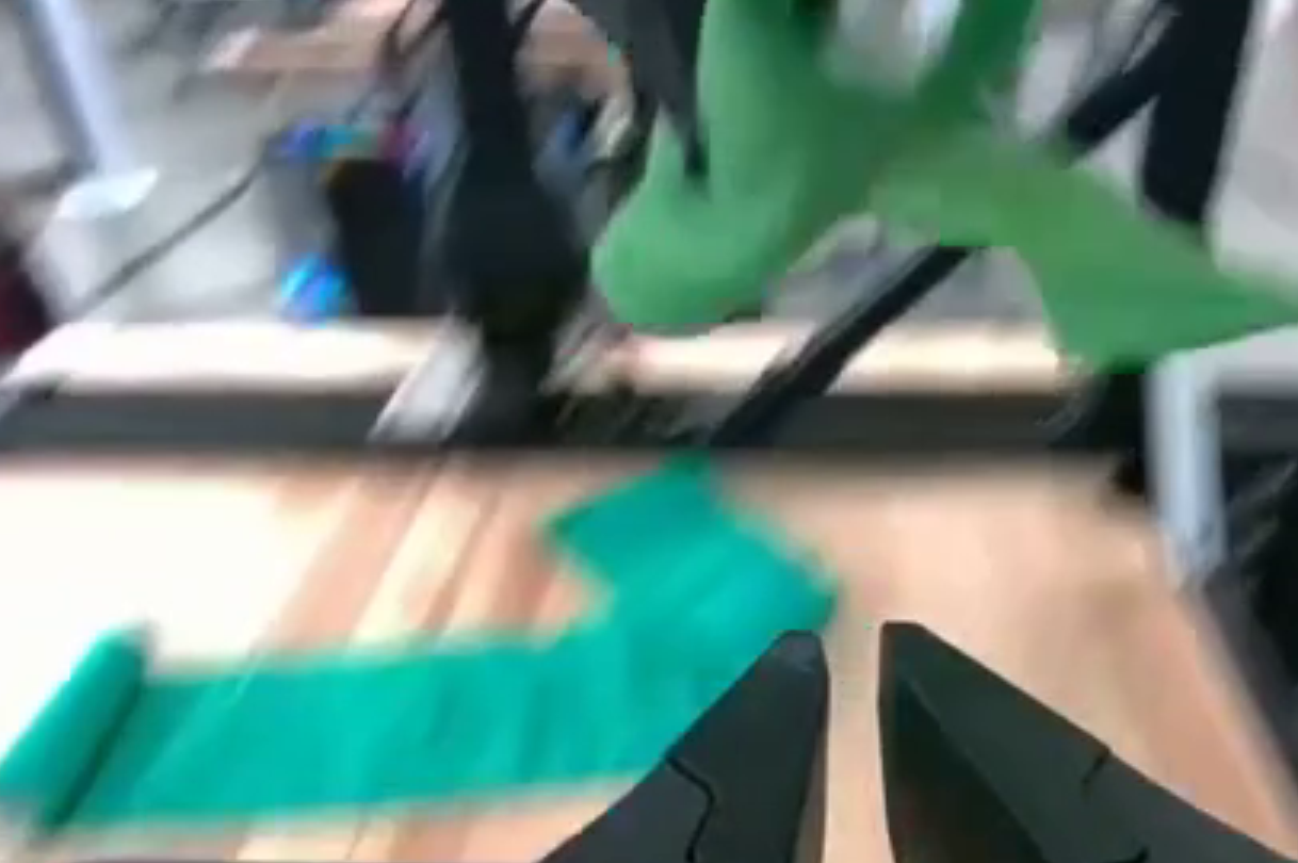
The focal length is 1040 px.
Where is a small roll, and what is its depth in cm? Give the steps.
Position in the image: (43, 778)
Edge pixels: (9, 824), (145, 642)
Span in pixels = √((145 - 9)² + (824 - 642)²) = 227 px
Physical span ≈ 9.6 cm
Distance from the camera = focal length · physical span / span in pixels = 1040 · 9.6 / 227 = 44.0 cm
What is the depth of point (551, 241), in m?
0.559
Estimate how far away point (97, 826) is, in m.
0.409
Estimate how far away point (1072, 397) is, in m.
0.650
